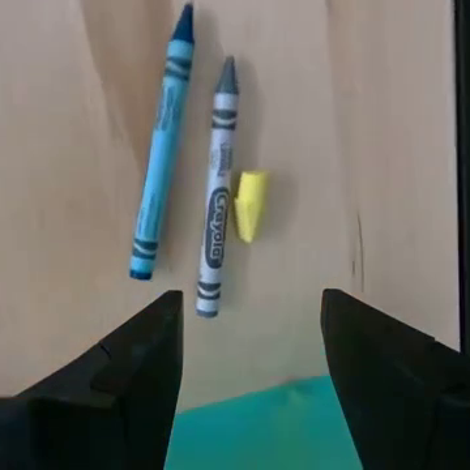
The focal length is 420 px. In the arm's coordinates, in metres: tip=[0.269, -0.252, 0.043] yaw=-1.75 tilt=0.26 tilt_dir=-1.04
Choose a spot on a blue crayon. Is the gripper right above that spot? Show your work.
Blue crayon: pixel (159, 156)
Going straight down, the gripper lands at: (220, 267)
Gap right in the image ~ -0.020 m
Gap up in the image ~ 0.040 m
Image right, in the arm's axes = (cos(yaw), sin(yaw)) = (cos(-1.75), sin(-1.75)) = (-0.178, -0.984)
Image up, in the arm's axes = (-sin(yaw), cos(yaw)) = (0.984, -0.178)
Move = gap right * image right + gap up * image up = -0.020 * (-0.178, -0.984) + 0.040 * (0.984, -0.178) = (0.043, 0.013) m
New position = tip + move = (0.269, -0.252) + (0.043, 0.013) = (0.312, -0.239) m
Distance to move = sqrt(0.043**2 + 0.013**2) = 0.045 m
Lined up (within 0.02 m)? 0.045 >= 0.02, so no
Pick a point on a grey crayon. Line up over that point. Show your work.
Grey crayon: pixel (218, 183)
Going straight down, the gripper lands at: (220, 267)
Gap right in the image ~ 0.000 m
Gap up in the image ~ 0.030 m
Image right, in the arm's axes = (cos(yaw), sin(yaw)) = (cos(-1.75), sin(-1.75)) = (-0.178, -0.984)
Image up, in the arm's axes = (-sin(yaw), cos(yaw)) = (0.984, -0.178)
Move = gap right * image right + gap up * image up = 0.000 * (-0.178, -0.984) + 0.030 * (0.984, -0.178) = (0.030, -0.005) m
New position = tip + move = (0.269, -0.252) + (0.030, -0.005) = (0.299, -0.257) m
Distance to move = sqrt(0.030**2 + (-0.005)**2) = 0.030 m
Already lined up (within 0.02 m)? 0.030 >= 0.02, so no
